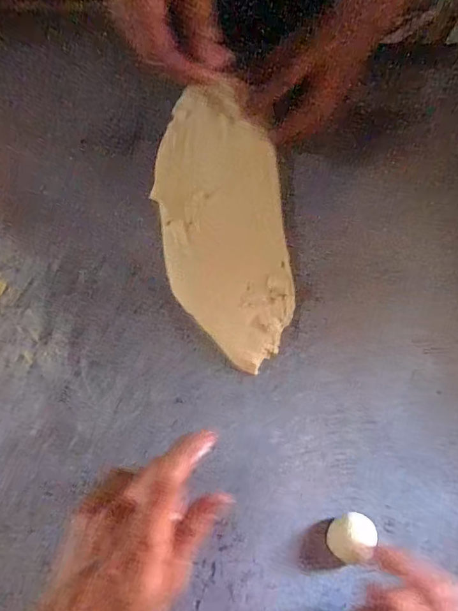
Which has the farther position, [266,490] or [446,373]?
[446,373]

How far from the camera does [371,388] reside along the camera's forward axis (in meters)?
0.353

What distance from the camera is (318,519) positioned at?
1.055ft

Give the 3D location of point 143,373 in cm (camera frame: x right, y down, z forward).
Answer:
(-7.0, 5.5, 35.5)

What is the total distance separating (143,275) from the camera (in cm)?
39.0

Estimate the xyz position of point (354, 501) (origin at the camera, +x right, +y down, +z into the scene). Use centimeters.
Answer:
(9.4, 14.6, 32.8)

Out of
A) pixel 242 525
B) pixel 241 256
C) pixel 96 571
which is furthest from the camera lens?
pixel 241 256

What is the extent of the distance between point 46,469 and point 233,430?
144 mm

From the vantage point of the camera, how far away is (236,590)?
304mm

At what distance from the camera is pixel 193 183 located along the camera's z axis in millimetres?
410

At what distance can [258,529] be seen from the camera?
31.8 centimetres

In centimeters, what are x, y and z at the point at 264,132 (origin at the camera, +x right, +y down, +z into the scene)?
(3.4, -16.8, 42.6)

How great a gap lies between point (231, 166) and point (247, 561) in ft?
1.086

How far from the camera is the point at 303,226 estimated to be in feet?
1.354

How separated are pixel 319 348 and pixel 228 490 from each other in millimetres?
132

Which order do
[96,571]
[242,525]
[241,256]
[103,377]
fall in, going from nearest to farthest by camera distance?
[96,571]
[242,525]
[103,377]
[241,256]

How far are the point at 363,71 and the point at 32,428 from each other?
0.434m

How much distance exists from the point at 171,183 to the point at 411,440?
30.4cm

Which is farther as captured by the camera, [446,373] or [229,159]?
[229,159]

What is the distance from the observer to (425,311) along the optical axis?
0.378 meters

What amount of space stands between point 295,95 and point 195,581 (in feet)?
1.380

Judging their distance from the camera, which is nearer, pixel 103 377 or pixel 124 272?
pixel 103 377

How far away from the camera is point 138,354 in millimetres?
361
